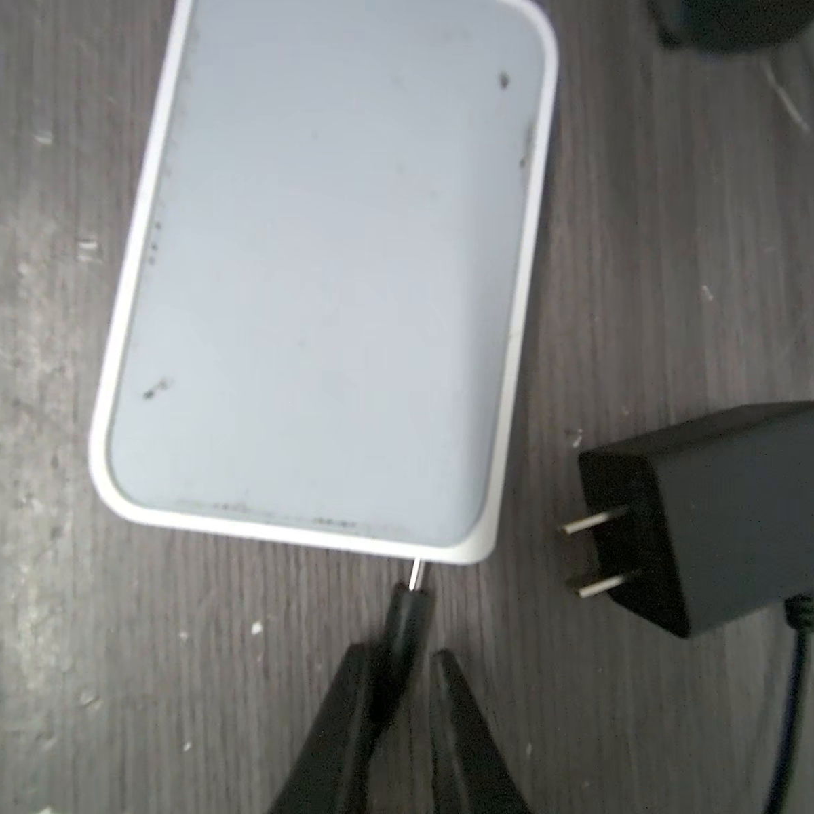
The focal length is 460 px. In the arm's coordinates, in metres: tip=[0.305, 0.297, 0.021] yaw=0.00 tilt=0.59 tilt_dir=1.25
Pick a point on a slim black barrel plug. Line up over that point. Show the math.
Slim black barrel plug: at (408, 610)
Going straight down, the gripper lands at: (392, 661)
Gap right in the picture ~ 0.003 m
Gap up in the picture ~ 0.010 m
Picture right, in the arm's axes = (cos(yaw), sin(yaw)) = (cos(0.00), sin(0.00)) = (1.000, 0.000)
Picture up, in the arm's axes = (-sin(yaw), cos(yaw)) = (0.000, 1.000)
Move = gap right * picture right + gap up * picture up = 0.003 * (1.000, 0.000) + 0.010 * (0.000, 1.000) = (0.003, 0.010) m
Target = tip + move = (0.305, 0.297) + (0.003, 0.010) = (0.308, 0.307) m
Distance to move = sqrt(0.003**2 + 0.010**2) = 0.010 m
Lined up already (within 0.02 m)? 0.010 < 0.02, so yes
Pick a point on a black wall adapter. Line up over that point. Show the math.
Black wall adapter: at (750, 507)
Going straight down, the gripper lands at: (392, 661)
Gap right in the picture ~ 0.068 m
Gap up in the picture ~ 0.031 m
Picture right, in the arm's axes = (cos(yaw), sin(yaw)) = (cos(0.00), sin(0.00)) = (1.000, 0.000)
Picture up, in the arm's axes = (-sin(yaw), cos(yaw)) = (0.000, 1.000)
Move = gap right * picture right + gap up * picture up = 0.068 * (1.000, 0.000) + 0.031 * (0.000, 1.000) = (0.068, 0.031) m
Target = tip + move = (0.305, 0.297) + (0.068, 0.031) = (0.373, 0.328) m
Distance to move = sqrt(0.068**2 + 0.031**2) = 0.075 m
Lined up already (within 0.02 m)? 0.075 >= 0.02, so no
